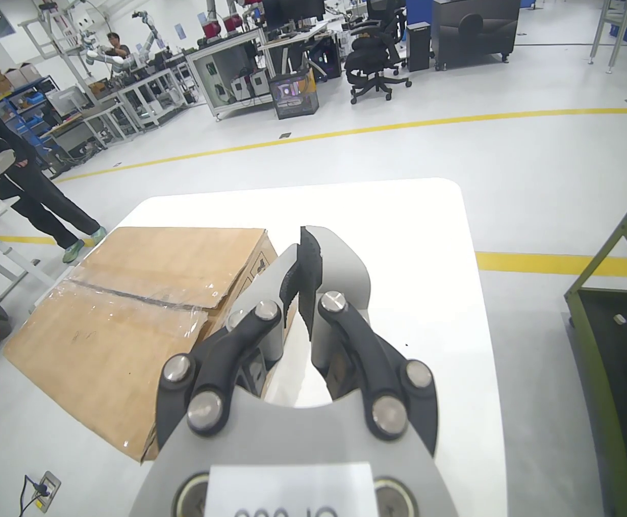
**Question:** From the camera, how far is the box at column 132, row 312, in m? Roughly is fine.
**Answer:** Around 0.26 m.

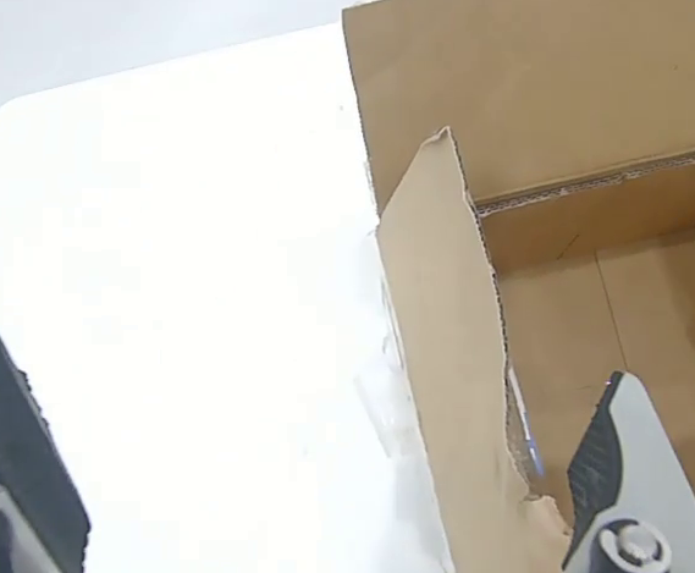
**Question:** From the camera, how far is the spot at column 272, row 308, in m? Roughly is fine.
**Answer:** Around 0.52 m.

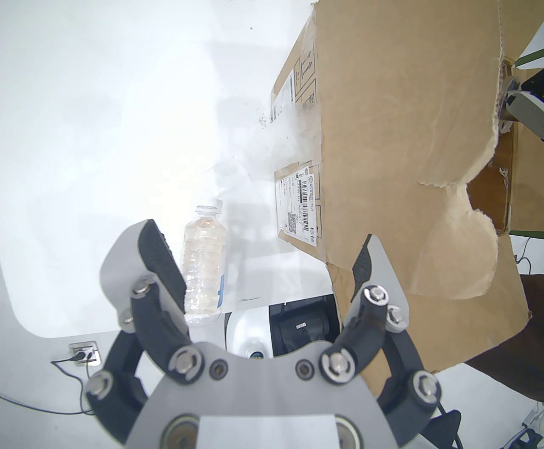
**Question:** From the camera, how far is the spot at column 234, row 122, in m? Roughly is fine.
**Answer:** Around 0.31 m.

